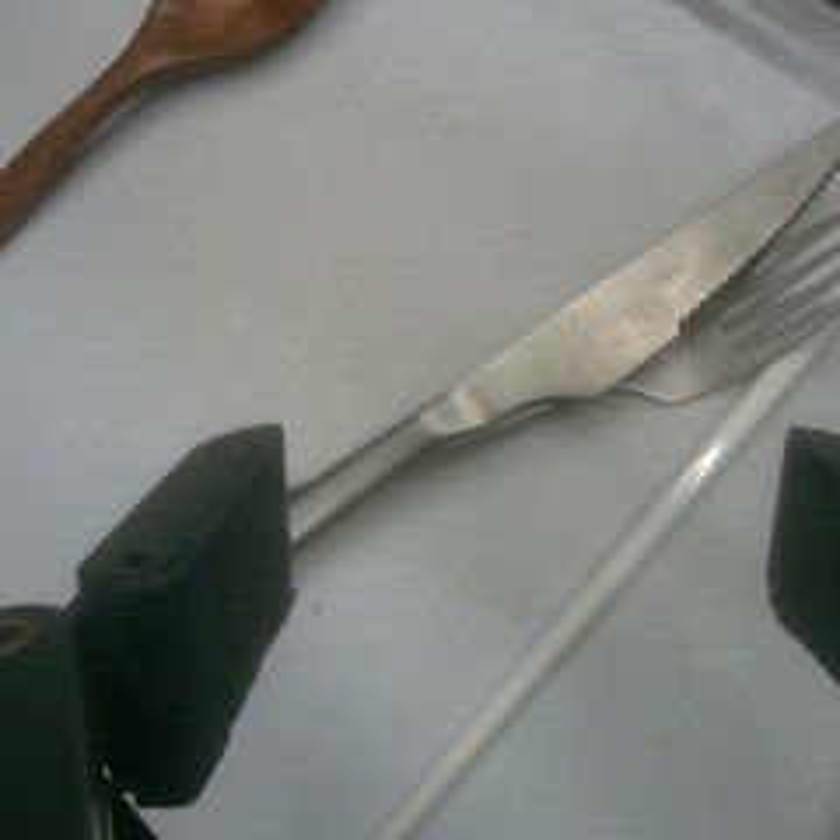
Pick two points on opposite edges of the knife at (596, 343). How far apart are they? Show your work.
Actual span ≈ 2.0 cm
Edges: (570, 305), (620, 377)
Span in pixels = sqrt((620 - 570)^2 + (377 - 305)^2) = 88 px
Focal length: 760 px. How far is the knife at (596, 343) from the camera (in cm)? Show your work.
Depth = focal length * actual span / span in pixels = 760 * 2.0 / 88 = 17.3 cm
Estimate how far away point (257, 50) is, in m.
0.207
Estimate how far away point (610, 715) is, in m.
0.163
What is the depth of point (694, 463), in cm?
17.6
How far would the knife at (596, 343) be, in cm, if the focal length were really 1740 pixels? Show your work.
Depth = focal length * actual span / span in pixels = 1740 * 2.0 / 88 = 39.5 cm
